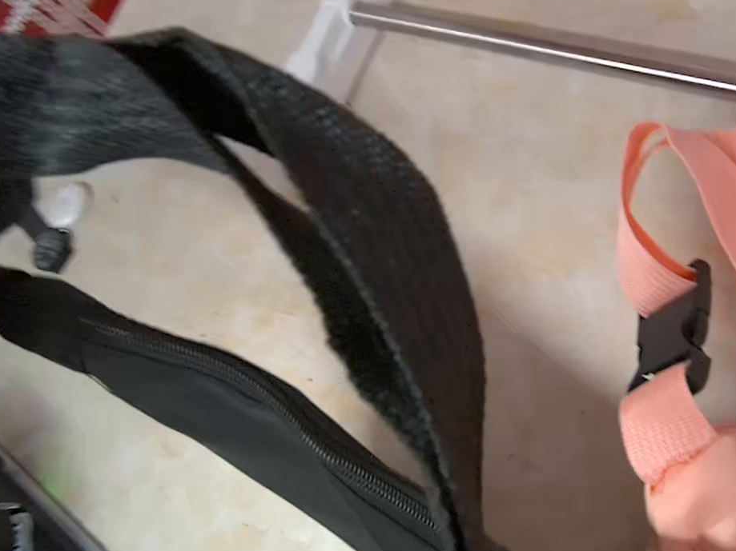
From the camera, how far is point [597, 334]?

311 mm

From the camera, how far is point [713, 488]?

193 mm

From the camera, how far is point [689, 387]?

197 mm

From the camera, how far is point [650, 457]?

201 mm

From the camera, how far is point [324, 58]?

442 mm

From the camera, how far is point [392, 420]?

84 mm

